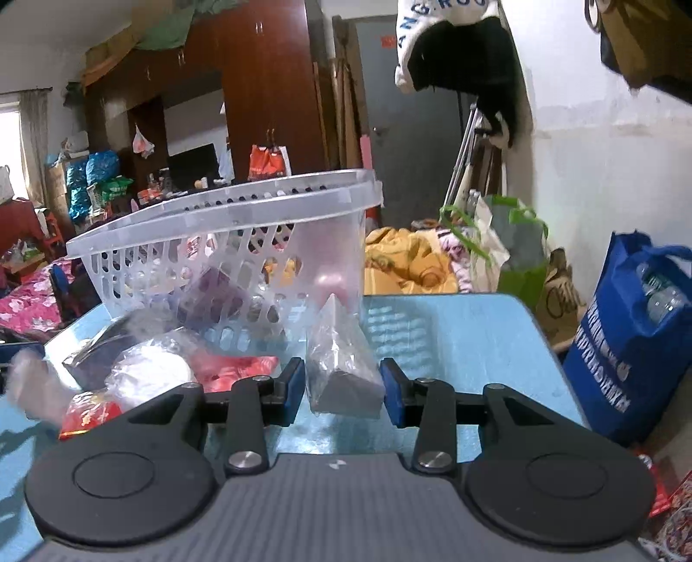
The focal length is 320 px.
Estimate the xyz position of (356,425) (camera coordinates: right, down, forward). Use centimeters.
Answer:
(0.8, 8.1, 18.0)

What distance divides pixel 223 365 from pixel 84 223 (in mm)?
3429

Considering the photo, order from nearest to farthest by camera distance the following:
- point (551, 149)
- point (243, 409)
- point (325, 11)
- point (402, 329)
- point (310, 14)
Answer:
point (243, 409)
point (402, 329)
point (551, 149)
point (310, 14)
point (325, 11)

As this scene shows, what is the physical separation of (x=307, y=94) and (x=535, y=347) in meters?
2.400

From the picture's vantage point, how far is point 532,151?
95.2cm

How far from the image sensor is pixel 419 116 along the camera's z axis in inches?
89.45

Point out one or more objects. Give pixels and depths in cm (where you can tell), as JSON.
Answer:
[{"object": "clear plastic basket", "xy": [216, 216]}, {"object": "green bag", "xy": [514, 259], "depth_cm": 63.1}, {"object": "blue bag", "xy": [626, 345]}]

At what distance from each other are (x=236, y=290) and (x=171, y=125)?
350.5 cm

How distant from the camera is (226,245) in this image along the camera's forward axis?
197 millimetres

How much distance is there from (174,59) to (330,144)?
169.6cm

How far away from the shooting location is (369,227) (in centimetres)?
255.9

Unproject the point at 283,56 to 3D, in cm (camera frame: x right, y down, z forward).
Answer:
(-45.1, -175.2, 194.1)

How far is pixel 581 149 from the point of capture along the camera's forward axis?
611mm

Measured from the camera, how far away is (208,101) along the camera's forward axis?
2.559m

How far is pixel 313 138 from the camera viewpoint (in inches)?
86.93

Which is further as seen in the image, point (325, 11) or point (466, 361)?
point (325, 11)

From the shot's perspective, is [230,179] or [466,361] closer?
[466,361]

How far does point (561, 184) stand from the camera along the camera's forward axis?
774mm
